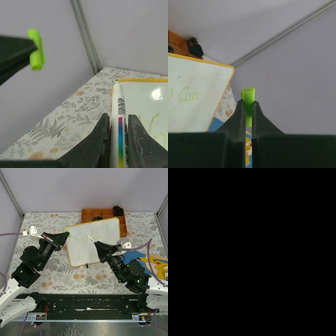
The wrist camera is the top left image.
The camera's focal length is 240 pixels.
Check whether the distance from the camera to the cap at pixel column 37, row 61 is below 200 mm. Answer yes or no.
no
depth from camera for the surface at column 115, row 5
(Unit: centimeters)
81.2
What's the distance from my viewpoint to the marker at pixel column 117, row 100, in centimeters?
15.9
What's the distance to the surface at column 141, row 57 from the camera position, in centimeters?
86.4
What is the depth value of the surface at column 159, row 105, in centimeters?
38.6
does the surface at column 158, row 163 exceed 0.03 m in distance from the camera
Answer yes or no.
yes
